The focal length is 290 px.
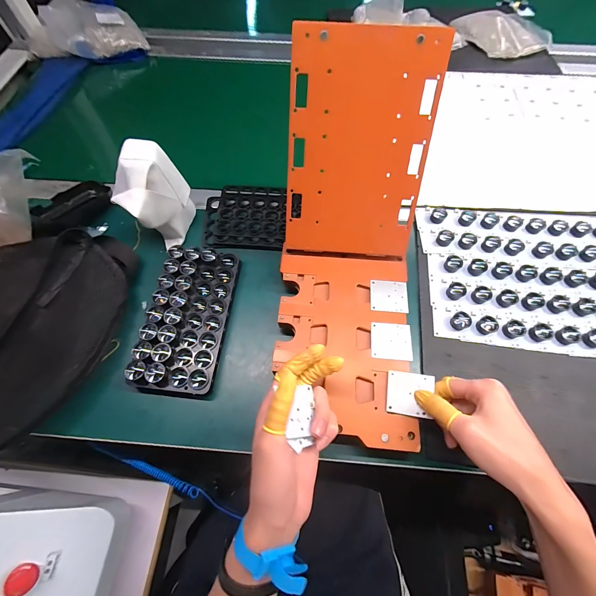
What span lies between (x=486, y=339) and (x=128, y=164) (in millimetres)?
505

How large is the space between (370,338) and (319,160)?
0.222m

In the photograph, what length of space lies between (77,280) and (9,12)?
0.799 meters

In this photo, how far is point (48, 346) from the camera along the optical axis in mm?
352

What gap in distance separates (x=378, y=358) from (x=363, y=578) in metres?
0.287

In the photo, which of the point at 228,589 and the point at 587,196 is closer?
the point at 228,589

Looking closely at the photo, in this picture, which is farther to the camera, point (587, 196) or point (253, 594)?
point (587, 196)

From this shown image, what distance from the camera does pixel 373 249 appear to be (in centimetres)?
38.6

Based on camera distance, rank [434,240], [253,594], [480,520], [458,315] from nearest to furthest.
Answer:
[253,594] < [458,315] < [434,240] < [480,520]

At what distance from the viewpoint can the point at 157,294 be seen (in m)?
0.373

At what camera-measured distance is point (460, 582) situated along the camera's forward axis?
0.629 m

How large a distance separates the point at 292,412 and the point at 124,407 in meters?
0.216

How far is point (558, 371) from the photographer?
365 millimetres

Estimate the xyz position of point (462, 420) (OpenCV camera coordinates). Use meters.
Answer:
(0.149, 0.111, 0.263)

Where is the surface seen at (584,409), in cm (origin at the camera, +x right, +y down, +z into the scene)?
(34.7, 13.6, 35.3)

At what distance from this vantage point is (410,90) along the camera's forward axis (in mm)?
309

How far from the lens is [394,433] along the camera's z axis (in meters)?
0.307

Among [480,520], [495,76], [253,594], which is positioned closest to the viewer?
[253,594]

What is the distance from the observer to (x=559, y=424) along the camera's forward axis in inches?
13.51

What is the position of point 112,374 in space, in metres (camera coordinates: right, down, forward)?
(-0.228, 0.094, 0.356)

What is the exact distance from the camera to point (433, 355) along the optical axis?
37.4 cm

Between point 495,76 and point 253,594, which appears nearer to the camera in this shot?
point 253,594

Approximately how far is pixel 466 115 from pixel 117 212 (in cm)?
65.2
